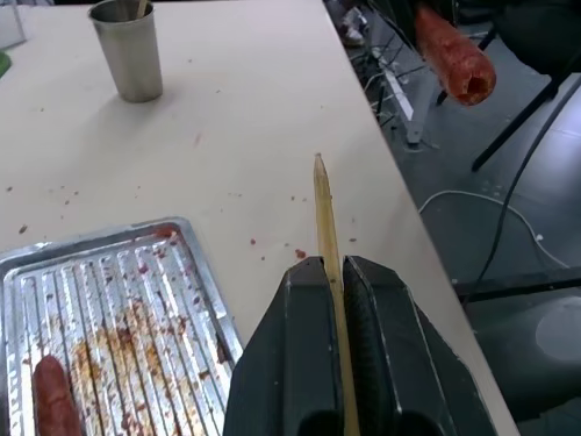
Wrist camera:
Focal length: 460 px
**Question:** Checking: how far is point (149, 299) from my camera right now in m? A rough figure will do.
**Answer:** 0.29m

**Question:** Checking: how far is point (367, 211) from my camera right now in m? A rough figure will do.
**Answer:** 0.36m

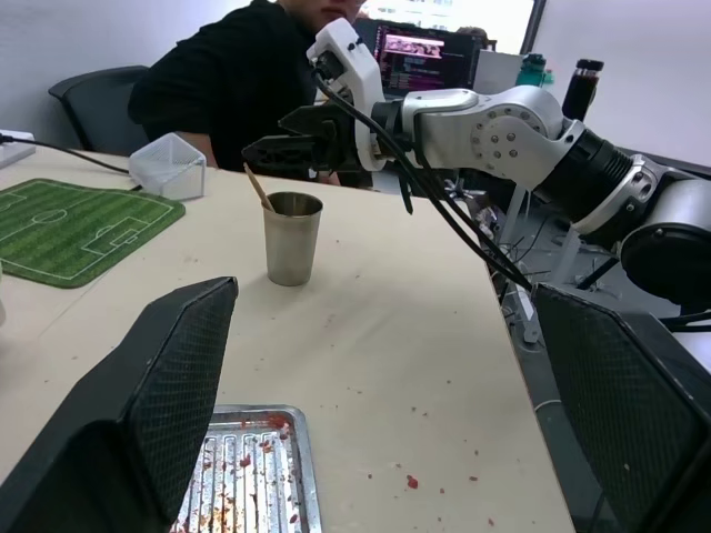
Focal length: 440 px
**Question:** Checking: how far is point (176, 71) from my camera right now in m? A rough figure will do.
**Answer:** 0.75m

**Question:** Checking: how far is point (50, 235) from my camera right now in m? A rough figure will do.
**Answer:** 0.48m

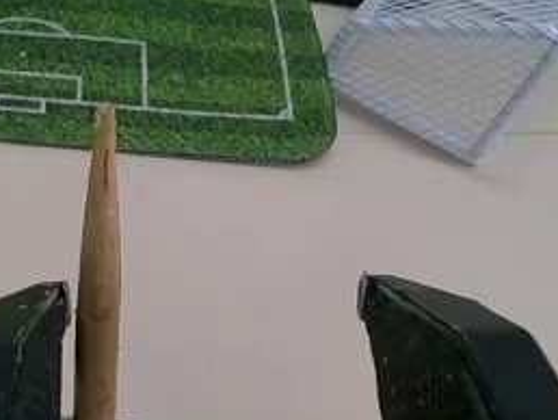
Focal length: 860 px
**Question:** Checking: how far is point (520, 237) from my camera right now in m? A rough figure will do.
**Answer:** 0.30m

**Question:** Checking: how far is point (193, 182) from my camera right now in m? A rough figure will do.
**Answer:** 0.27m

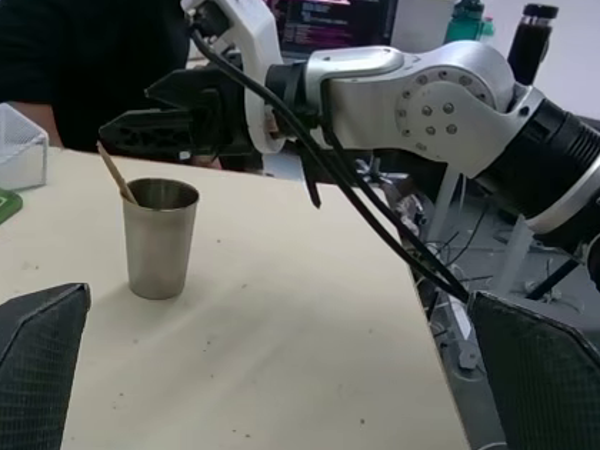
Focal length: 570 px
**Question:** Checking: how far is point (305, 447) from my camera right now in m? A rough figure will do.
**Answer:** 0.33m

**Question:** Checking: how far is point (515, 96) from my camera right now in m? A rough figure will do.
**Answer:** 0.33m

